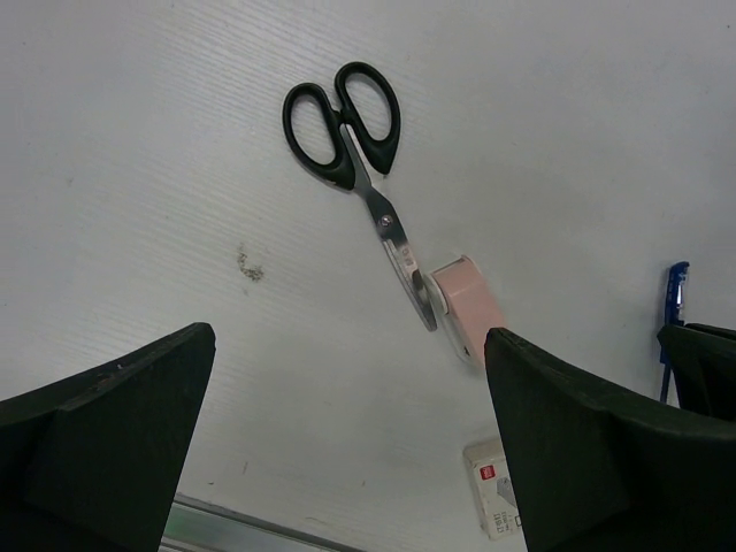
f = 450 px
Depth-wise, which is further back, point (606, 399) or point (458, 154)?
Point (458, 154).
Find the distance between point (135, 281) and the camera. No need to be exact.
0.25 m.
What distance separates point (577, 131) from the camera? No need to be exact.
0.27 m.
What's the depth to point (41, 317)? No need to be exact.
0.24 m.
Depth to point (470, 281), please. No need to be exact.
0.24 m.
